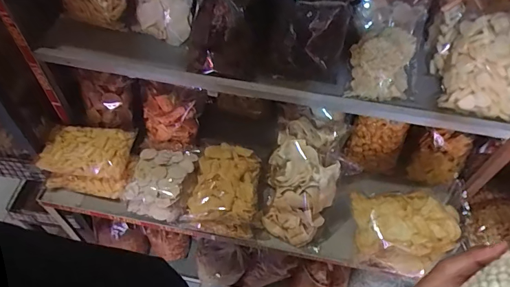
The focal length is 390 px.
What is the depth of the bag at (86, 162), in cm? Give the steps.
Edges: (35, 162), (130, 162)
True size ≈ 24.6 cm
Size in the image = 130 - 35 = 95 px
Depth = focal length × true size / size in the image = 390 × 24.6 / 95 = 101.0 cm
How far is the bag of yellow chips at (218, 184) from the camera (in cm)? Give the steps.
Edges: (236, 145), (218, 234)
True size ≈ 23.2 cm
Size in the image = √((236 - 218)² + (234 - 145)²) = 91 px
Depth = focal length × true size / size in the image = 390 × 23.2 / 91 = 99.4 cm
